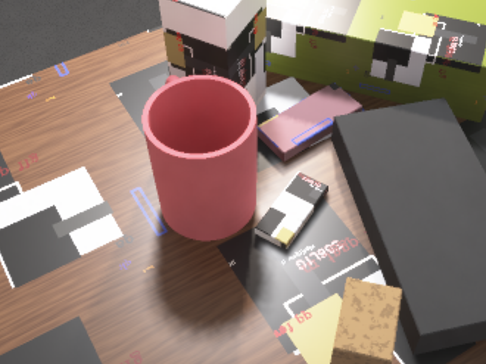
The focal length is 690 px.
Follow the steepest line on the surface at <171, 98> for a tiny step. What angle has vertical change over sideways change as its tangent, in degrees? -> 89 deg.
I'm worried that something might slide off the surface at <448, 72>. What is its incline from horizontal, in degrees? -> 90 deg.
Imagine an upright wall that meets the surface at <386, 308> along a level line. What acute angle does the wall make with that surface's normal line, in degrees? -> 0 deg.
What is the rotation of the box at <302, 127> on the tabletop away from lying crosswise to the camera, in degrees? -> 37 deg.
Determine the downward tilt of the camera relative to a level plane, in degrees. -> 52 deg.
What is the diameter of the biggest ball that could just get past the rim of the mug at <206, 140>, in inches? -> 3 inches.
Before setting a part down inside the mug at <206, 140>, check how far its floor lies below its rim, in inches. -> 4 inches.
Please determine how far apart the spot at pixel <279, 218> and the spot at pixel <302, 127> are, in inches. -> 4 inches.
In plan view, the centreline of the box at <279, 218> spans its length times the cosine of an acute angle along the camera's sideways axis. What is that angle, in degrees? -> 57 deg.
